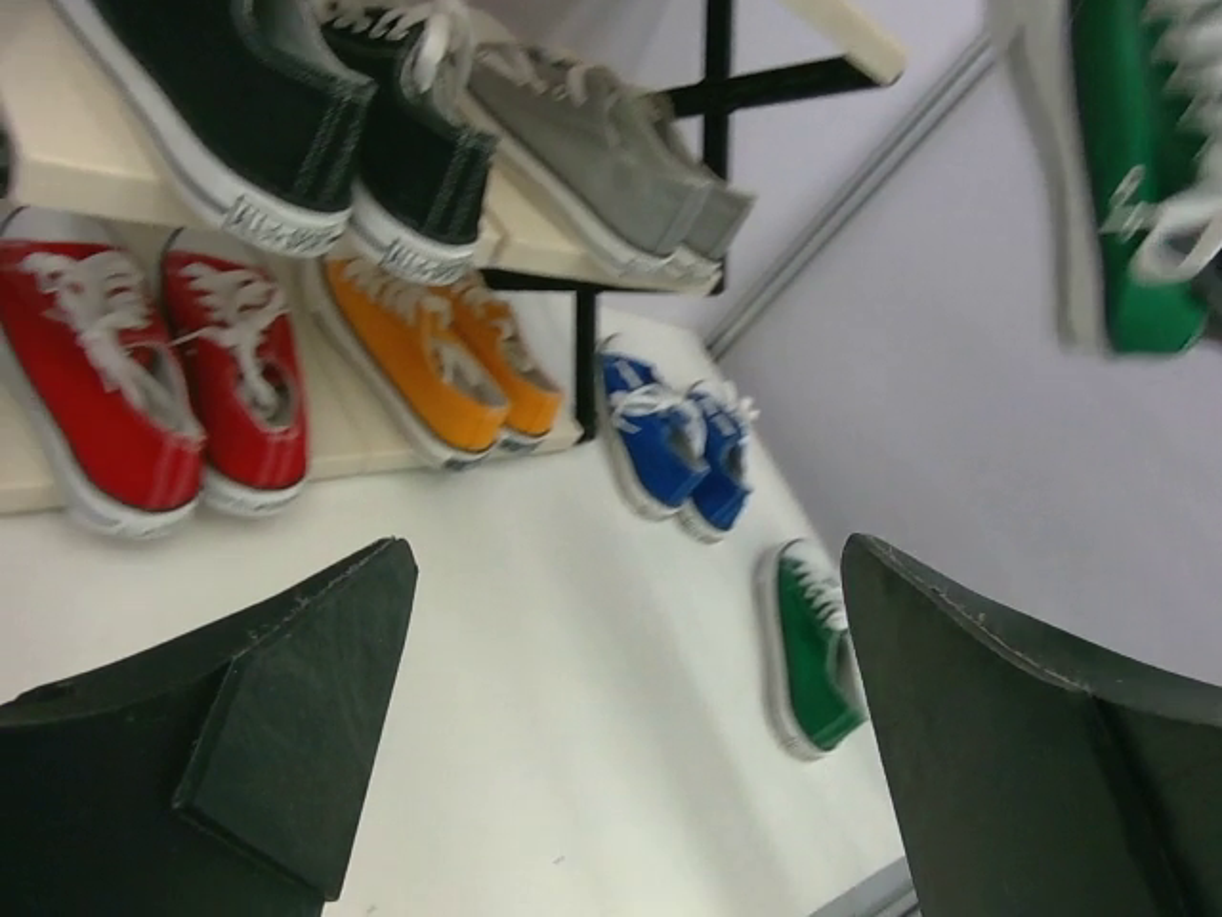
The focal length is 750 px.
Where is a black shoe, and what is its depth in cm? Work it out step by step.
Position in the image: (252, 113)
Edges: (159, 147), (321, 38)
Size in pixels = sqrt((321 - 159)^2 + (147 - 38)^2) = 195 px
Physical size: about 7.6 cm
Distance = focal length * physical size / size in pixels = 750 * 7.6 / 195 = 29.2 cm
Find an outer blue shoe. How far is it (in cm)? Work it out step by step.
Position in the image: (652, 425)
Edges: (606, 436), (699, 413)
Size in pixels = sqrt((699 - 606)^2 + (436 - 413)^2) = 96 px
Physical size: about 9.9 cm
Distance = focal length * physical size / size in pixels = 750 * 9.9 / 96 = 77.3 cm
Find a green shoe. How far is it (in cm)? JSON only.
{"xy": [816, 705], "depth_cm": 64.0}
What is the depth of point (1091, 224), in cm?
29.1
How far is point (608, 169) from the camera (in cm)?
47.1
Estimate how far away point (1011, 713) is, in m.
0.083
